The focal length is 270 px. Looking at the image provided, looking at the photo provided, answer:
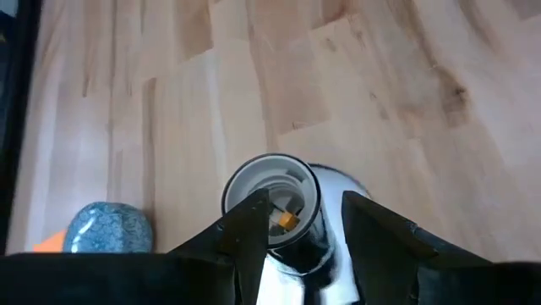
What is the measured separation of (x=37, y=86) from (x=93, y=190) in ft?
0.648

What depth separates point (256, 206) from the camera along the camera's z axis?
0.087 m

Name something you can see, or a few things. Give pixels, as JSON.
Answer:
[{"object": "socket", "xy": [275, 203]}]

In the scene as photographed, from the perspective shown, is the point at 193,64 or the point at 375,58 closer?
the point at 375,58

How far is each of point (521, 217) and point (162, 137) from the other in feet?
0.860

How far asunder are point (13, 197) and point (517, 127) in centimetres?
45.9

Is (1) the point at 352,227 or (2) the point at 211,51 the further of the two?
(2) the point at 211,51

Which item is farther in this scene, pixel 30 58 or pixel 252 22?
pixel 30 58

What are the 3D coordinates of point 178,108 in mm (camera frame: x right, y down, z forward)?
(-87, -44, 253)

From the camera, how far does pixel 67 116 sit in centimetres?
30.9

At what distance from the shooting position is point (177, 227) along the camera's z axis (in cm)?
21.8

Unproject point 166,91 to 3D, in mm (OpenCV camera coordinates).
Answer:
(-103, -61, 264)

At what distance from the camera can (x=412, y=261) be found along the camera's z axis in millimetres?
57

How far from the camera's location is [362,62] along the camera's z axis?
20.3 centimetres

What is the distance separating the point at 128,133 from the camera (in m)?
0.267

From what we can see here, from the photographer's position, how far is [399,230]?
0.069 metres

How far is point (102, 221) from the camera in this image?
0.643ft

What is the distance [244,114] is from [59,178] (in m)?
0.217
